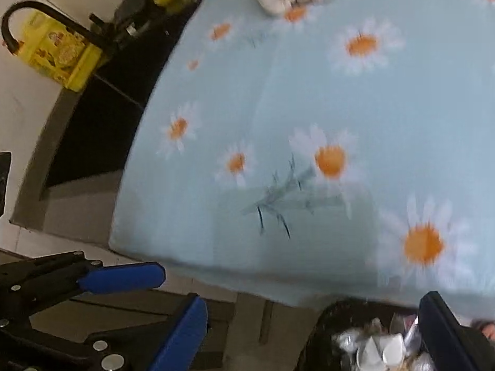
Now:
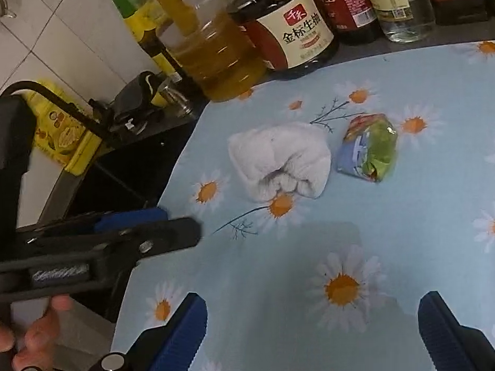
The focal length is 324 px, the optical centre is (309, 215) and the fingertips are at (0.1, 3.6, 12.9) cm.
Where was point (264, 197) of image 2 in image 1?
[280, 9]
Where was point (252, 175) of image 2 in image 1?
out of view
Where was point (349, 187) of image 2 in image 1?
out of view
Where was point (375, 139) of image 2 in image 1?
out of view
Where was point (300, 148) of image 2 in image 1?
out of view
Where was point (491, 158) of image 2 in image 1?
out of view
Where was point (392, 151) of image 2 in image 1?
out of view
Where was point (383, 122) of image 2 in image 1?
out of view
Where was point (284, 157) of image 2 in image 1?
out of view
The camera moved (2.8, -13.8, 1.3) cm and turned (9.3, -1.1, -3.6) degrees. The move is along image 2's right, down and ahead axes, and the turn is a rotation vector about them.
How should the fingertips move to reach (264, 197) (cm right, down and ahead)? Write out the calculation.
In image 1: (280, 9)
Lens distortion: too large to triangulate
Depth ≈ 28.0 cm
Right of the camera = (x - centre x) · depth / focal length = (264 - 309) · 28.0 / 324 = -3.9 cm
Down from the camera = (y - centre y) · depth / focal length = (197 - 215) · 28.0 / 324 = -1.6 cm
Offset = (right, down, depth) - fingertips = (-3.9, -1.6, 28.0) - (0.1, 3.6, 12.9) = (-4.0, -5.2, 15.1) cm
Between the fingers? no
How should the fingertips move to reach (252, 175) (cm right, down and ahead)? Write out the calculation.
In image 1: out of view, so can't triangulate
Depth ≈ 25.2 cm
Right of the camera ≈ -4.6 cm
Down from the camera ≈ -3.1 cm
Offset = (right, down, depth) - fingertips = (-4.6, -3.1, 25.2) - (0.1, 3.6, 12.9) = (-4.7, -6.7, 12.3) cm
Between the fingers? no
